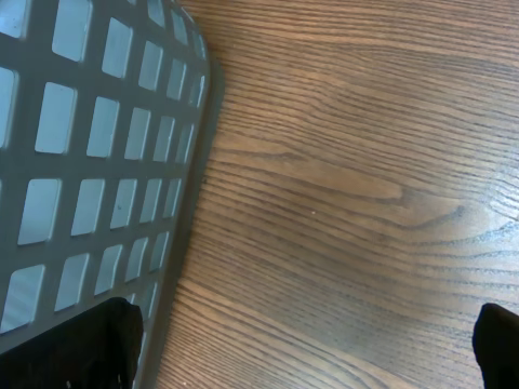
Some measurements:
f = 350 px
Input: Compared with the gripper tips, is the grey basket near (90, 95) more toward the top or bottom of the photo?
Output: Top.
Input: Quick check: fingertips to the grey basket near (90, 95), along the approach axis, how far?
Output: ~73 millimeters.
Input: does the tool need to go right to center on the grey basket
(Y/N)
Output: N.
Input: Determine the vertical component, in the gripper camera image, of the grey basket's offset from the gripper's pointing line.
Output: Up: 46 millimeters.
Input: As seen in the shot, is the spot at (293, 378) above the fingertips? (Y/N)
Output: N.
